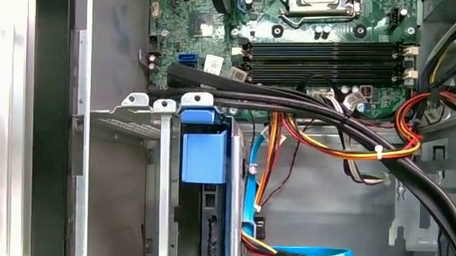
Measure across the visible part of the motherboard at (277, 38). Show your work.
True span ~ 24.1 cm
Endpoints: (150, 38), (417, 38)
Span in pixels = 417 - 150 = 267 px
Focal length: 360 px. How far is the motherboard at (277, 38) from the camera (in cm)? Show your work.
Distance = focal length * true span / span in pixels = 360 * 24.1 / 267 = 32.5 cm
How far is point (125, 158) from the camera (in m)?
0.295
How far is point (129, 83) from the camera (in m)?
0.297
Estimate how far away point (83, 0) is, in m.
0.183
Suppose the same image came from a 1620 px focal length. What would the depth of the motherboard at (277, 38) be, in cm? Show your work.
Distance = focal length * true span / span in pixels = 1620 * 24.1 / 267 = 146.2 cm
